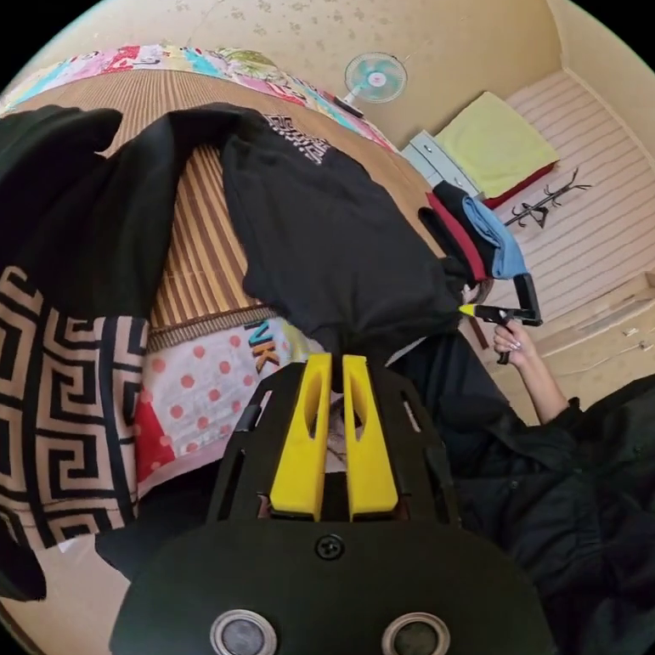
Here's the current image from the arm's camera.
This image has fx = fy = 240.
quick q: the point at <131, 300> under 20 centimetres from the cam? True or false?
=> true
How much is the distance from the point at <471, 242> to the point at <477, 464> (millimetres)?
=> I get 755 millimetres.
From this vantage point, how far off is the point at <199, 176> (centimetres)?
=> 26.9 centimetres, roughly.
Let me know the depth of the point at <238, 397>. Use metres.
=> The camera is 0.202 metres from the point at <238, 397>.
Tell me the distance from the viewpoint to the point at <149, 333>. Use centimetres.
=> Close to 15.8 centimetres.
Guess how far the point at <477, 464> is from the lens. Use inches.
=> Looks like 15.4 inches.
